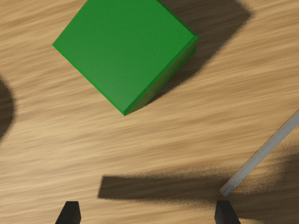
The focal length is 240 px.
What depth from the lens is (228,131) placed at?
132 mm

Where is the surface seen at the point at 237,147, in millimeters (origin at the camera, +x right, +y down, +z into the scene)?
(48, 20, 132)

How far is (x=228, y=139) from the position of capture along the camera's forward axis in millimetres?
132

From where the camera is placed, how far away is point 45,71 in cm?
14.5

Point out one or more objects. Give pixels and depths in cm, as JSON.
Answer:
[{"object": "cube", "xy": [127, 48], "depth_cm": 9.3}]

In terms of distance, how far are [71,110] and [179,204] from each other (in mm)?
85

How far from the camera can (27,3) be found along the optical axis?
14.3 cm

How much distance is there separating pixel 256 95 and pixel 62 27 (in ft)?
0.38

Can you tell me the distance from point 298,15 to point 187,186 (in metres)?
0.11

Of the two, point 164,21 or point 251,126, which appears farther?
point 251,126

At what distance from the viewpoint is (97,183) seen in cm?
14.7

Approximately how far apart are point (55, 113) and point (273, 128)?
12.6cm

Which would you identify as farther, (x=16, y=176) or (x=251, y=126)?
(x=16, y=176)

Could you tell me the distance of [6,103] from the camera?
152 mm

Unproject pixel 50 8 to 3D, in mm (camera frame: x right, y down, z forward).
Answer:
(-58, -61, 141)

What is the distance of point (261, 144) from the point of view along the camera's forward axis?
0.425 ft

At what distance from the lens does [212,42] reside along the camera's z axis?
0.420 ft

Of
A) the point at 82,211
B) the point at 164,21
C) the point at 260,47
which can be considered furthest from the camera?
the point at 82,211
